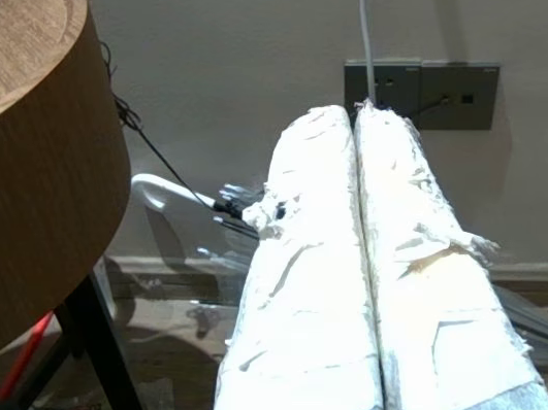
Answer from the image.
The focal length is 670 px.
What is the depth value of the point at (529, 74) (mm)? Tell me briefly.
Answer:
The estimated depth of the point at (529, 74) from the camera is 726 mm.
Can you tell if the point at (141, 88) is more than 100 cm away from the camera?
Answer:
No
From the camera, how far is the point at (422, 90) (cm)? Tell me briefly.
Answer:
In this image, the depth of the point at (422, 90) is roughly 75.1 cm.
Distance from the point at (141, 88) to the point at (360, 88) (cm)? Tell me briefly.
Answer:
The distance from the point at (360, 88) to the point at (141, 88) is 26.2 cm.
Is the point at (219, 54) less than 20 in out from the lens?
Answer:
No
